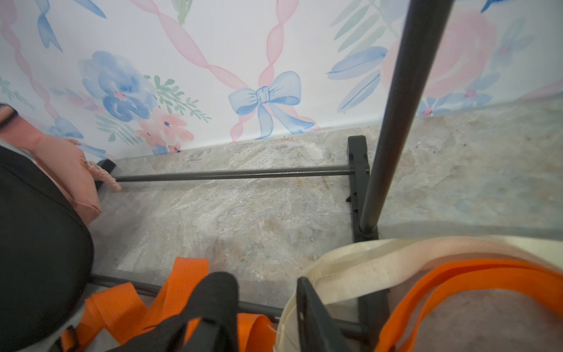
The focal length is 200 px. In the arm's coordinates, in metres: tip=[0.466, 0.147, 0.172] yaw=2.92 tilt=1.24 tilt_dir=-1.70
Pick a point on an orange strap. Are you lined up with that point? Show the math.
Orange strap: at (479, 274)
Spot straight below the gripper: (310, 337)
Gap right in the picture ~ 0.168 m
Gap up in the picture ~ 0.039 m
Picture right, in the arm's axes = (cos(yaw), sin(yaw)) = (cos(2.92), sin(2.92)) = (-0.976, 0.220)
Picture up, in the arm's axes = (-sin(yaw), cos(yaw)) = (-0.220, -0.976)
Move = gap right * picture right + gap up * picture up = 0.168 * (-0.976, 0.220) + 0.039 * (-0.220, -0.976) = (-0.173, -0.001) m
Target = tip + move = (0.466, 0.147) + (-0.173, -0.001) = (0.293, 0.146) m
Distance to move = sqrt((-0.173)**2 + (-0.001)**2) = 0.173 m
Lined up (within 0.02 m)? 0.173 >= 0.02, so no
